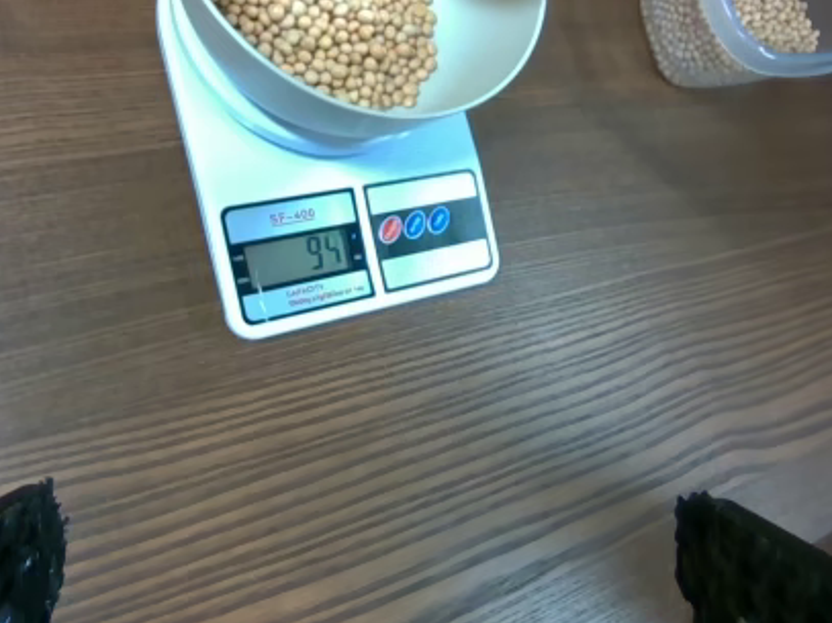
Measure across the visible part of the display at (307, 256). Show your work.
Physical size ≈ 4.9 cm
Edge pixels: (247, 269), (345, 249)
Size in the image = √((345 - 247)² + (269 - 249)²) = 100 px
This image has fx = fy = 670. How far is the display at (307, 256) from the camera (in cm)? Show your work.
Distance from the camera = focal length × physical size / size in the image = 670 × 4.9 / 100 = 32.8 cm
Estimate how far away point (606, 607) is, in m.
0.371
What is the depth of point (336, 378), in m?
0.332
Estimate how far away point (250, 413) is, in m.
0.312
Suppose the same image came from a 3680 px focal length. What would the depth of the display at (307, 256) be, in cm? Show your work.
Distance from the camera = focal length × physical size / size in the image = 3680 × 4.9 / 100 = 180.3 cm
